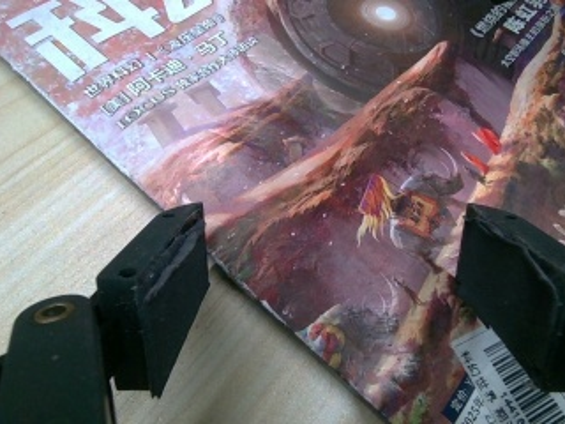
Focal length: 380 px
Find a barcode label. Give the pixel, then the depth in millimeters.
(507,389), 95 mm
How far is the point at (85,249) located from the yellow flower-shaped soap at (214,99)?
I'd need a view that shows the yellow flower-shaped soap, and this one doesn't.
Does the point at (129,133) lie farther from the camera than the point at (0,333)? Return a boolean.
True
